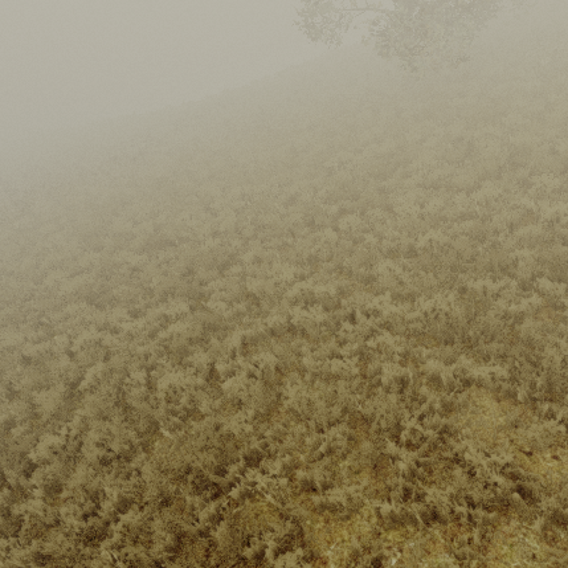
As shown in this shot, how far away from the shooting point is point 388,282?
749 cm

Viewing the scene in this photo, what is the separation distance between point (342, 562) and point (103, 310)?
302 inches

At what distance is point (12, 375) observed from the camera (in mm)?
8876

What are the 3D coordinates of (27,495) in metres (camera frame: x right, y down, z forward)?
(-3.85, 3.16, 6.58)

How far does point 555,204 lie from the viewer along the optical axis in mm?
7982

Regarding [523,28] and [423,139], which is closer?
[423,139]

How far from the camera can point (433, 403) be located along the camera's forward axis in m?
5.41

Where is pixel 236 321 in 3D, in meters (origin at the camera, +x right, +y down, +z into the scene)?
(-0.94, 0.72, 8.49)

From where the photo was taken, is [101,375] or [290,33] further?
[290,33]

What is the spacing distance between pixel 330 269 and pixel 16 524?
659 cm

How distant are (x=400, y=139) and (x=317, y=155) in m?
2.67

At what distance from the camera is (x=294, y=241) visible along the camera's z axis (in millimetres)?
10344

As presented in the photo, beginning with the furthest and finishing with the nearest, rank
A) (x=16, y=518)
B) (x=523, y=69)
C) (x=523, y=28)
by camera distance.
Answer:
(x=523, y=28), (x=523, y=69), (x=16, y=518)

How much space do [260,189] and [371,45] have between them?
80.0ft

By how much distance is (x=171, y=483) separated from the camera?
5424 mm

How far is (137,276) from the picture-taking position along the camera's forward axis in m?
11.3

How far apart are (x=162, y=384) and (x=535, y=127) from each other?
11014 millimetres

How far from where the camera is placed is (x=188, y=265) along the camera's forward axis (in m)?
10.6

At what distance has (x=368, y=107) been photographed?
17.9 metres

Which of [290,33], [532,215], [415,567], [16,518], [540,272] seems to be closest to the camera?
[415,567]

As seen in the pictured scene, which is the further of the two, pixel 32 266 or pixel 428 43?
pixel 428 43

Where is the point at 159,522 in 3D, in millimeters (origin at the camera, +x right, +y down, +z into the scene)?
(-1442, 2758, 5080)
